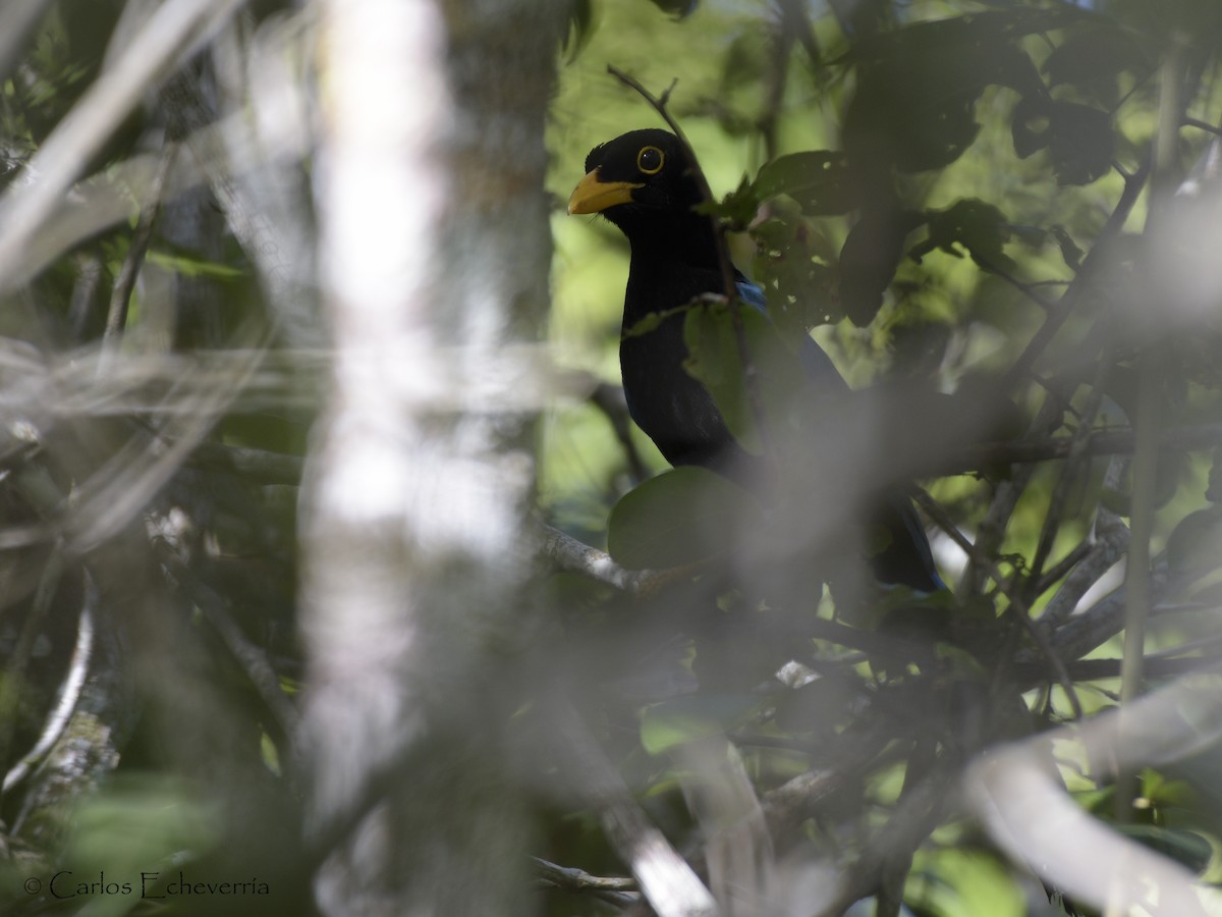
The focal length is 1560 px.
- Which is further into the scene, the dry stick at (1145, 433) or the out-of-focus leaf at (930, 90)?
- the out-of-focus leaf
- How far into the scene is the thin twig at (1080, 279), counting from the camera? Measure in cm. Round it. Spell it out.
- seventy-one centimetres
- quick q: the spot at (621, 721) under 58 centimetres from the cam? Yes or no?
- no
